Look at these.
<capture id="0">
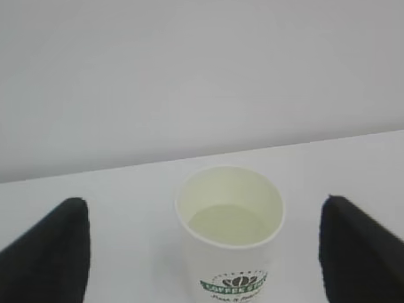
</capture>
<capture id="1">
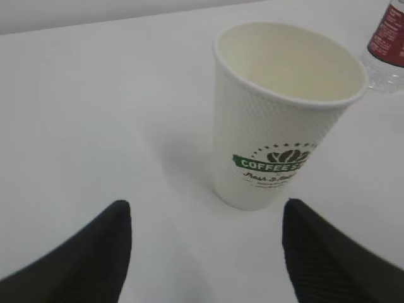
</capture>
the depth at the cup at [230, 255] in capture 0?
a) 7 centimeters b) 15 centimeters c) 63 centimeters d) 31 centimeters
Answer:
d
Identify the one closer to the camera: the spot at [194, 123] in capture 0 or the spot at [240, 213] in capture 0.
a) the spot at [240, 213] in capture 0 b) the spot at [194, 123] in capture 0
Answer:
a
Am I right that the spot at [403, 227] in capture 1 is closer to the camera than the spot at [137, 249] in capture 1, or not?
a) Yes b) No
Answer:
b
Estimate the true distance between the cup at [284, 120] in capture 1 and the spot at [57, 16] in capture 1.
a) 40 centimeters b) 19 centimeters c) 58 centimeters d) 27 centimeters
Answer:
a
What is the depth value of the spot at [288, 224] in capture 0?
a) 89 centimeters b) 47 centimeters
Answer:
b
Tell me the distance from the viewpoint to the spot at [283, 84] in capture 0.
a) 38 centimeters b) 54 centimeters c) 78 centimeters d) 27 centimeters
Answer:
b
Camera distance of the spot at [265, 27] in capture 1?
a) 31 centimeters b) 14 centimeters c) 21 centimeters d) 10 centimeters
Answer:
c
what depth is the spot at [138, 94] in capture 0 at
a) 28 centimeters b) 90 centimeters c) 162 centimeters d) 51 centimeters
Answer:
d
